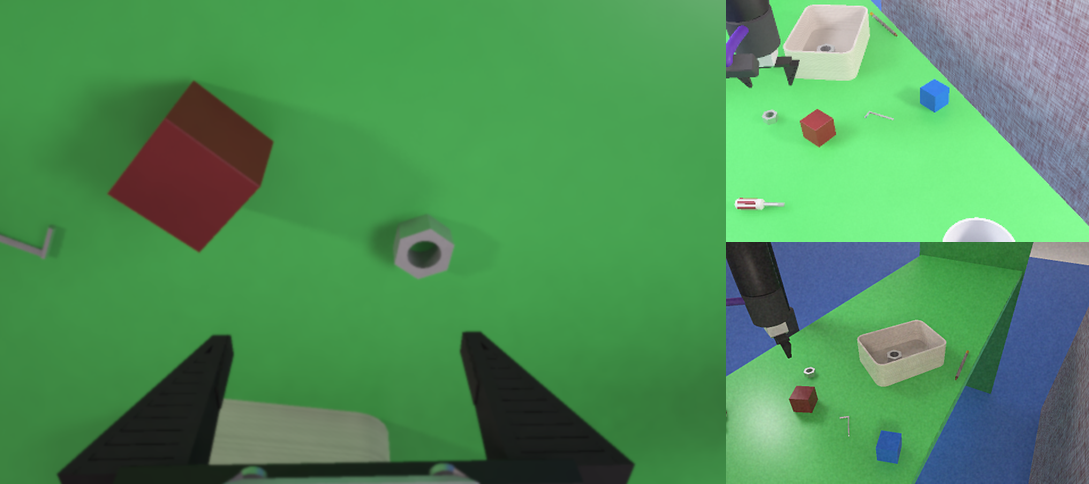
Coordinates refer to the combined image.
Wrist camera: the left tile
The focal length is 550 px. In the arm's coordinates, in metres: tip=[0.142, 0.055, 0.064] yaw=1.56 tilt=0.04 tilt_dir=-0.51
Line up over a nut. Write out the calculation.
Nut: at (428, 257)
Going straight down, the gripper lands at: (349, 150)
Error right in the image ≈ 0.039 m
Error up in the image ≈ -0.055 m
Image right, in the arm's axes = (cos(yaw), sin(yaw)) = (cos(1.56), sin(1.56)) = (0.011, 1.000)
Image up, in the arm's axes = (-sin(yaw), cos(yaw)) = (-1.000, 0.011)
Move = error right * image right + error up * image up = 0.039 * (0.011, 1.000) + (-0.055) * (-1.000, 0.011) = (0.055, 0.038) m
Target = tip + move = (0.142, 0.055) + (0.055, 0.038) = (0.197, 0.093) m
Length of the move = sqrt(0.055^2 + 0.038^2) = 0.067 m
Already lined up (within 0.02 m)? 0.067 >= 0.02, so no
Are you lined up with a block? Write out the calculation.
Block: at (195, 169)
Going straight down, the gripper lands at: (349, 150)
Error right in the image ≈ -0.056 m
Error up in the image ≈ 0.012 m (measured in the arm's xy plane; from this camera angle, the point appears below the landing spot)
Image right, in the arm's axes = (cos(yaw), sin(yaw)) = (cos(1.56), sin(1.56)) = (0.011, 1.000)
Image up, in the arm's axes = (-sin(yaw), cos(yaw)) = (-1.000, 0.011)
Move = error right * image right + error up * image up = -0.056 * (0.011, 1.000) + 0.012 * (-1.000, 0.011) = (-0.013, -0.056) m
Target = tip + move = (0.142, 0.055) + (-0.013, -0.056) = (0.129, -0.001) m
Length of the move = sqrt((-0.013)^2 + (-0.056)^2) = 0.057 m
Lined up (within 0.02 m)? 0.057 >= 0.02, so no
